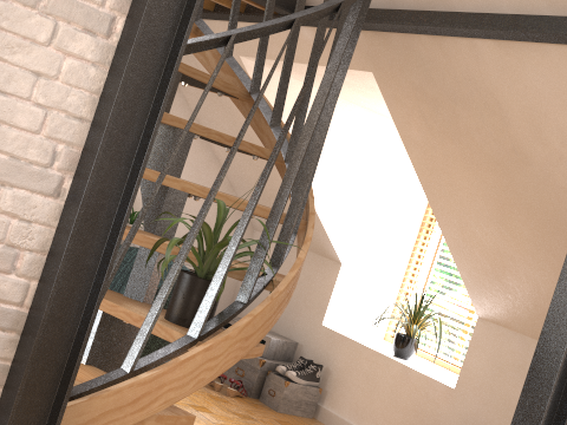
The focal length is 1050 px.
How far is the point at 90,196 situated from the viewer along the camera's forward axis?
2682mm

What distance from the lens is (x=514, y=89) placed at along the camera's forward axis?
472 centimetres

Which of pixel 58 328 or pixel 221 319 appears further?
pixel 221 319

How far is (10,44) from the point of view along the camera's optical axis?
2.54 metres

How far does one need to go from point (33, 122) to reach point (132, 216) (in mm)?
5152

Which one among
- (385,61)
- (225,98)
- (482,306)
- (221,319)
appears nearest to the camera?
(221,319)

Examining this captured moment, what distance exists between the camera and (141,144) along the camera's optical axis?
107 inches

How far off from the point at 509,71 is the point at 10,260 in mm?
2754

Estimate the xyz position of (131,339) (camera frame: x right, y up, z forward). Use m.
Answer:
(-0.54, -0.45, 3.74)

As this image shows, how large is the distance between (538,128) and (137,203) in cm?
400

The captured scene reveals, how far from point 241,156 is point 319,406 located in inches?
76.5

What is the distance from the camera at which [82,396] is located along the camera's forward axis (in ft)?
9.88

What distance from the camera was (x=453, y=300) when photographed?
7.41 metres

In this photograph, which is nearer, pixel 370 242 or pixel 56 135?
pixel 56 135

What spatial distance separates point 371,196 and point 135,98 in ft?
16.5

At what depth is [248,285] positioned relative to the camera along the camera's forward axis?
3.45 m

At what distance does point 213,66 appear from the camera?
15.9 ft

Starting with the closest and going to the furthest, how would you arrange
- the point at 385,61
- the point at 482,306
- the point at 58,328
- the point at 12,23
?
1. the point at 12,23
2. the point at 58,328
3. the point at 385,61
4. the point at 482,306

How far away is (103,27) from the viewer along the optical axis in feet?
8.72

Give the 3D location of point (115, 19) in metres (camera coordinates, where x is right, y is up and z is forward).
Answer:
(-0.43, 0.49, 2.67)

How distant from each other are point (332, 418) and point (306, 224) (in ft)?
11.5

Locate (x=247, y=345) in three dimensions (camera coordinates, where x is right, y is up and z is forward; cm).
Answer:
(-12, -43, 340)

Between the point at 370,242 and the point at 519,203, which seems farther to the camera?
the point at 370,242
